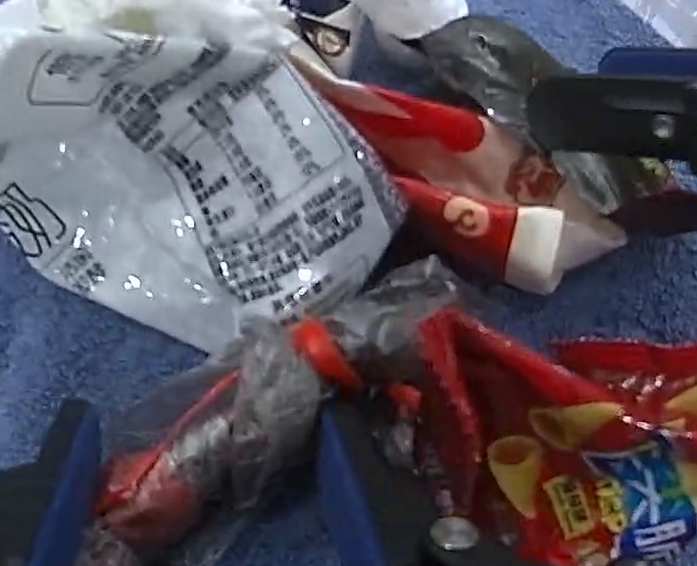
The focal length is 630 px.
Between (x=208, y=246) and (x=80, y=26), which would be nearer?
(x=80, y=26)

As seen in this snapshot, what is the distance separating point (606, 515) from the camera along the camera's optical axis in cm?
10.8

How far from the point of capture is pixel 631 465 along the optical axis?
10.6 cm

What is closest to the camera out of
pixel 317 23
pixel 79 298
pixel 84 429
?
pixel 84 429

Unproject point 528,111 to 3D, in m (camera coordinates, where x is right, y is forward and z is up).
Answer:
(0.045, 0.144, 0.040)

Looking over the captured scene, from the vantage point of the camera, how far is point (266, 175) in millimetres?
130

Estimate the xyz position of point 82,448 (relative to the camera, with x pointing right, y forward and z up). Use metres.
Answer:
(-0.043, 0.095, -0.028)

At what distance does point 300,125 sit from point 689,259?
0.535 ft

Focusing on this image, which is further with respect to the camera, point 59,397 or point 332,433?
point 59,397

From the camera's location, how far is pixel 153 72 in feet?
0.388

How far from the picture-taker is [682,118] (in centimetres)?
11.4

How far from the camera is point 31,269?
0.490ft

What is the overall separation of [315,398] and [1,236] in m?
0.103

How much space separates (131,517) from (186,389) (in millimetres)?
27

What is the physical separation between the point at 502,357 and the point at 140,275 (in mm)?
81

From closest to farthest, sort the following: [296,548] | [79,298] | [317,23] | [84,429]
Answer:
1. [84,429]
2. [296,548]
3. [79,298]
4. [317,23]

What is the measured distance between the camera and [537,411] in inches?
4.27

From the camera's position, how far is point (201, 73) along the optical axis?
0.121m

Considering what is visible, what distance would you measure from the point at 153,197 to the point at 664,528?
13.0 cm

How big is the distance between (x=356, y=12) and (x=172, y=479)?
0.150m

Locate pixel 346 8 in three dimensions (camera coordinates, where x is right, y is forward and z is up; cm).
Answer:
(0.2, 18.5, 8.6)

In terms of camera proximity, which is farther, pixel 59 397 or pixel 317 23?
pixel 317 23

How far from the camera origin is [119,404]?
5.32 inches
